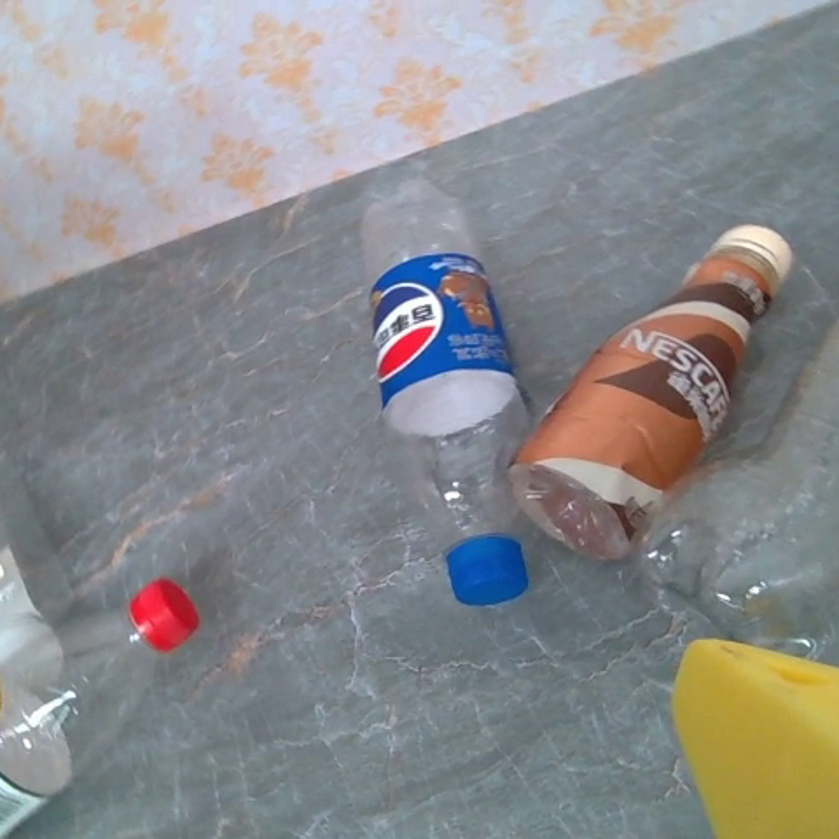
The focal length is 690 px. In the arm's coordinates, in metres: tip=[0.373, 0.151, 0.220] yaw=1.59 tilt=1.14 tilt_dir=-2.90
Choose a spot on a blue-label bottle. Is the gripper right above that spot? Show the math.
Blue-label bottle: at (441, 376)
Going straight down, the gripper lands at: (583, 818)
Offset right in the picture ≈ -0.017 m
Offset up in the picture ≈ 0.165 m
Picture right, in the arm's axes = (cos(yaw), sin(yaw)) = (cos(1.59), sin(1.59)) = (-0.019, 1.000)
Picture up, in the arm's axes = (-sin(yaw), cos(yaw)) = (-1.000, -0.019)
Move = offset right · picture right + offset up · picture up = -0.017 · (-0.019, 1.000) + 0.165 · (-1.000, -0.019) = (-0.165, -0.020) m
Target = tip + move = (0.373, 0.151) + (-0.165, -0.020) = (0.208, 0.131) m
Length of the move = √((-0.165)² + (-0.020)²) = 0.166 m
Lined up (within 0.02 m)? 0.166 ≥ 0.02, so no
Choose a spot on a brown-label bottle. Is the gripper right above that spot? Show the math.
Brown-label bottle: at (651, 411)
Going straight down, the gripper lands at: (583, 818)
Offset right in the picture ≈ 0.059 m
Offset up in the picture ≈ 0.120 m
Picture right, in the arm's axes = (cos(yaw), sin(yaw)) = (cos(1.59), sin(1.59)) = (-0.019, 1.000)
Picture up, in the arm's axes = (-sin(yaw), cos(yaw)) = (-1.000, -0.019)
Move = offset right · picture right + offset up · picture up = 0.059 · (-0.019, 1.000) + 0.120 · (-1.000, -0.019) = (-0.121, 0.057) m
Target = tip + move = (0.373, 0.151) + (-0.121, 0.057) = (0.252, 0.208) m
Length of the move = √((-0.121)² + 0.057²) = 0.134 m
Lined up (within 0.02 m)? 0.134 ≥ 0.02, so no
